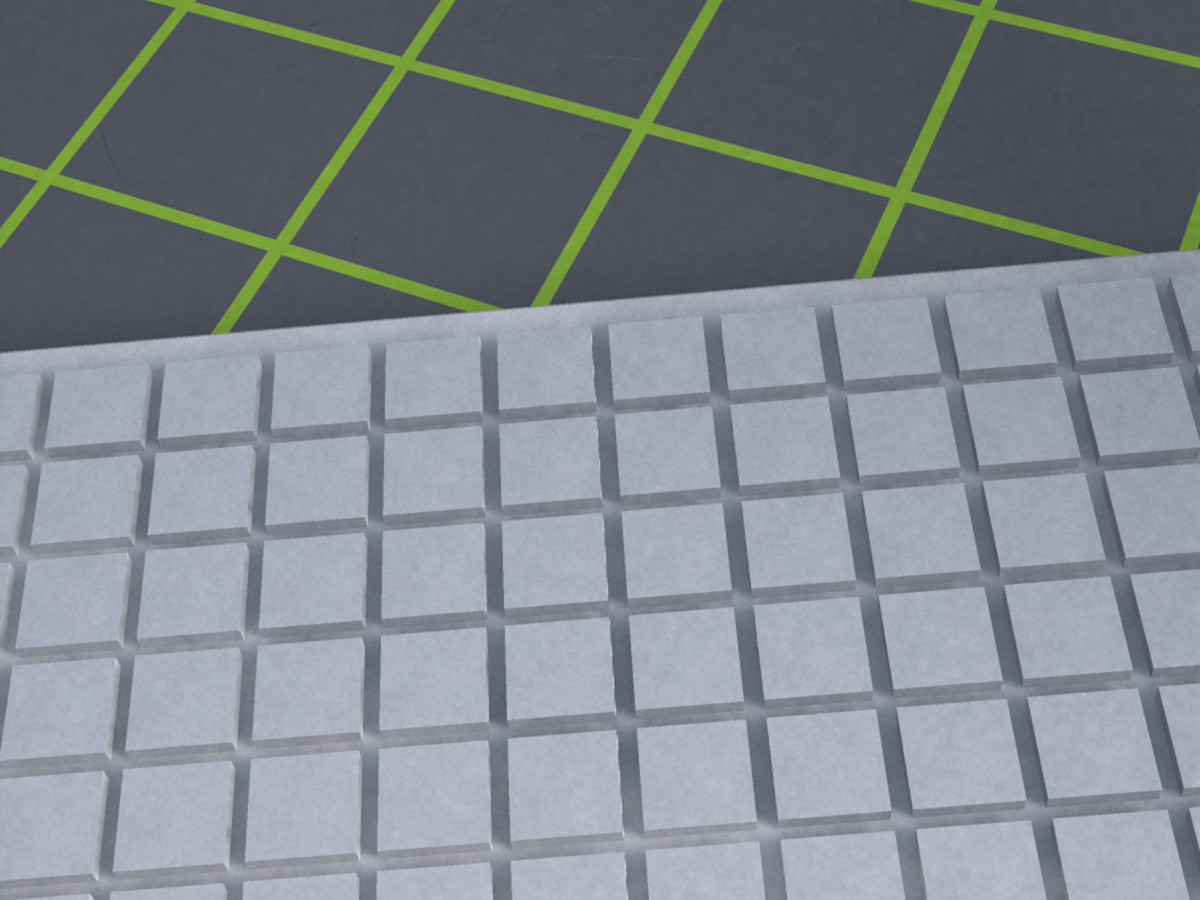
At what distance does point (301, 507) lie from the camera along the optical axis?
29.9 cm

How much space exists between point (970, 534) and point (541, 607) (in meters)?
0.067

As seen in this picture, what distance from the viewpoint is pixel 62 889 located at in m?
0.267

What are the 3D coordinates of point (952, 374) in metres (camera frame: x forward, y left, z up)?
(0.309, -0.058, 0.013)

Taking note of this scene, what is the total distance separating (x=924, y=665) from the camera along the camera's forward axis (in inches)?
10.82

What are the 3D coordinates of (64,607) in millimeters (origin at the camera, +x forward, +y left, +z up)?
(291, 84, -25)

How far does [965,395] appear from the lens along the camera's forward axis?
0.992 feet

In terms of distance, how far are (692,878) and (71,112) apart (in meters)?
0.214

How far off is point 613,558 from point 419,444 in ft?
0.125

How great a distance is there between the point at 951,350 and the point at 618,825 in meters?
0.102

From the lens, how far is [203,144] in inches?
14.62

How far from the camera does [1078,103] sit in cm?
36.1

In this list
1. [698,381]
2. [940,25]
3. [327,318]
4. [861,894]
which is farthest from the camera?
[940,25]

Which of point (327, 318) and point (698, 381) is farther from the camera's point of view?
point (327, 318)

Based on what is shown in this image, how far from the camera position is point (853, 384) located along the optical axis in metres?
0.307

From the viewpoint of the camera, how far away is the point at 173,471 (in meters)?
0.305

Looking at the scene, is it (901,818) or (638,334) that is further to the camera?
(638,334)

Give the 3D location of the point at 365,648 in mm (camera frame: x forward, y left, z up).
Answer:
(287, 36, -31)

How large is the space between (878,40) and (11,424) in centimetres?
18.4

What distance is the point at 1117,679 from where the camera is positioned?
0.899 ft

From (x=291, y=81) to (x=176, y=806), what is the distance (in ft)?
0.551

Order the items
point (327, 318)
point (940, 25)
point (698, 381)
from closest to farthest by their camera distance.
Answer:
point (698, 381) < point (327, 318) < point (940, 25)

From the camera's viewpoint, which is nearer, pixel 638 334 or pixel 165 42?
pixel 638 334
